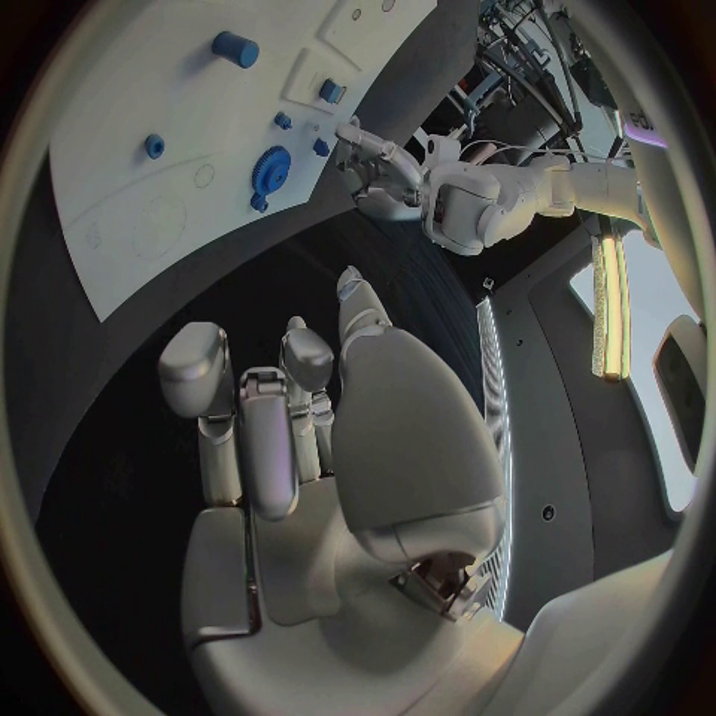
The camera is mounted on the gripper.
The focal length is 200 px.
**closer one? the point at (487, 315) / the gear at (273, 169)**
The gear at (273, 169).

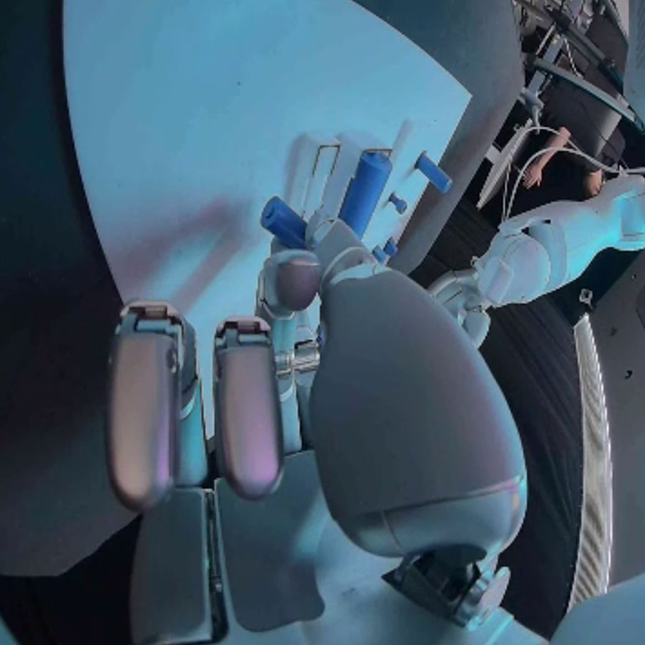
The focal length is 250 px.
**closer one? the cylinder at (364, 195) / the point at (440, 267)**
The cylinder at (364, 195).

